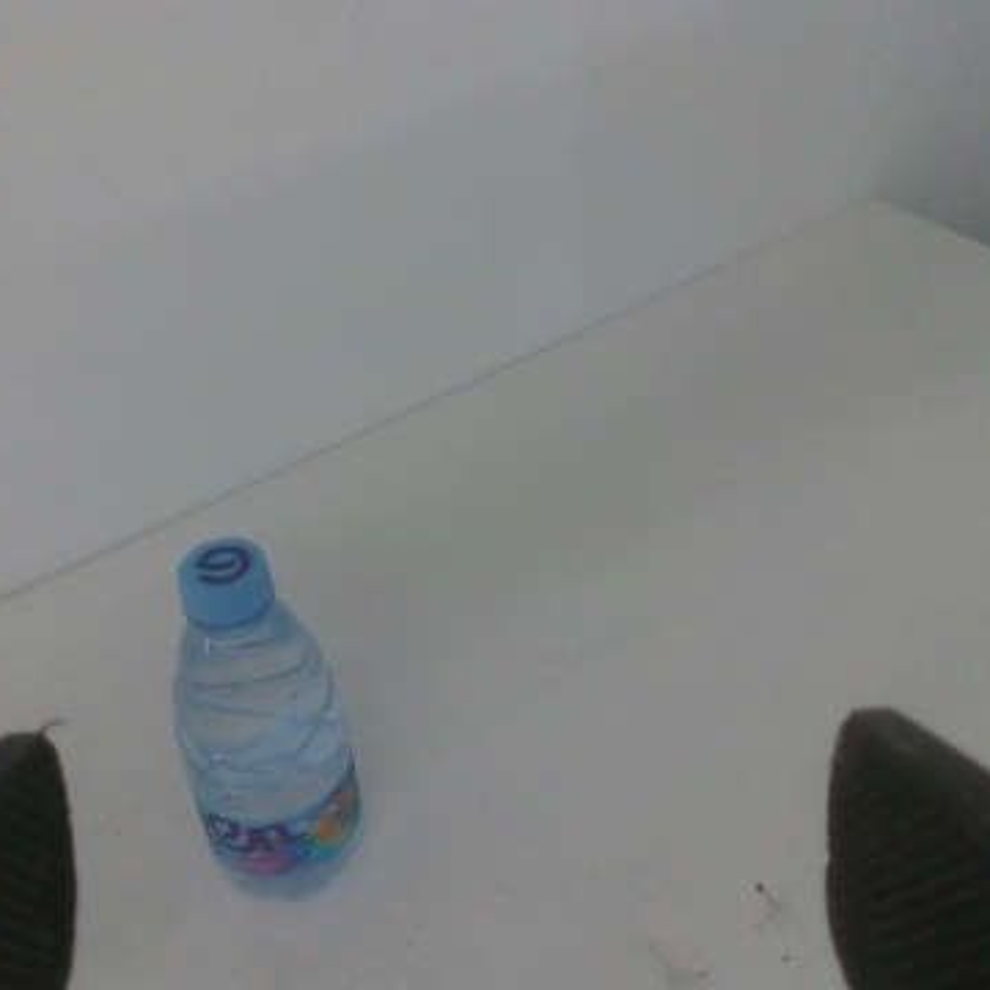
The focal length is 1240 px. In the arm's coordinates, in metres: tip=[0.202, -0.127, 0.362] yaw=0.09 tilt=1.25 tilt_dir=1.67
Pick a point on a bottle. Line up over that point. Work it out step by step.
Bottle: pixel (262, 721)
Spot straight below the gripper: below the picture
Offset right in the picture ≈ -0.067 m
Offset up in the picture ≈ 0.217 m
Picture right, in the arm's axes = (cos(yaw), sin(yaw)) = (cos(0.09), sin(0.09)) = (0.996, 0.090)
Picture up, in the arm's axes = (-sin(yaw), cos(yaw)) = (-0.090, 0.996)
Move = offset right · picture right + offset up · picture up = -0.067 · (0.996, 0.090) + 0.217 · (-0.090, 0.996) = (-0.086, 0.210) m
New position = tip + move = (0.202, -0.127) + (-0.086, 0.210) = (0.116, 0.083) m
Distance to move = √((-0.086)² + 0.210²) = 0.227 m
Lined up before the move (within 0.02 m)? 0.227 ≥ 0.02, so no
